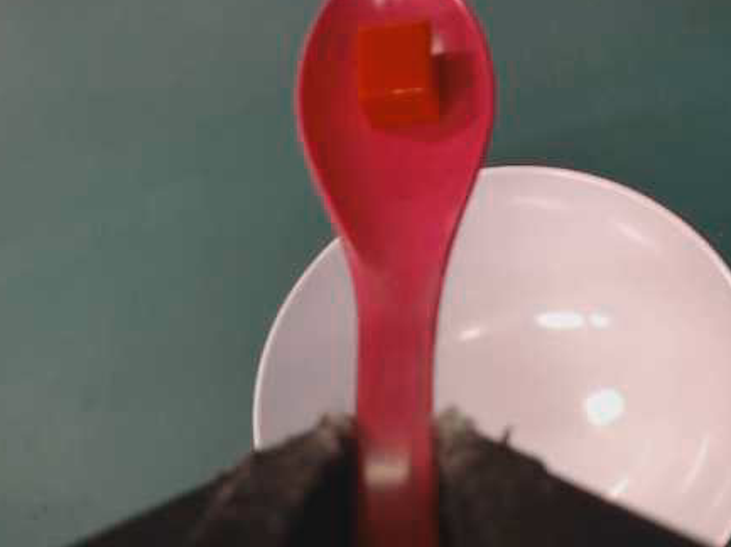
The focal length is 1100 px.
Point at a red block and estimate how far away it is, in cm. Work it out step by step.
Position in the image: (395, 73)
Endpoints: (394, 23), (401, 131)
Span in the image = √((401 − 394)² + (131 − 23)²) = 108 px
Physical span ≈ 1.6 cm
Distance from the camera = focal length × physical span ÷ span in the image = 1100 × 1.6 ÷ 108 = 16.3 cm
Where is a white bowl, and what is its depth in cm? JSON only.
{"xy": [617, 362], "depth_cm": 36.6}
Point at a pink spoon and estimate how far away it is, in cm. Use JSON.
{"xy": [395, 301], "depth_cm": 16.4}
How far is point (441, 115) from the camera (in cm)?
16.9
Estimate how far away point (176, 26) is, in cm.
48.1
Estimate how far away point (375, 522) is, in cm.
15.6
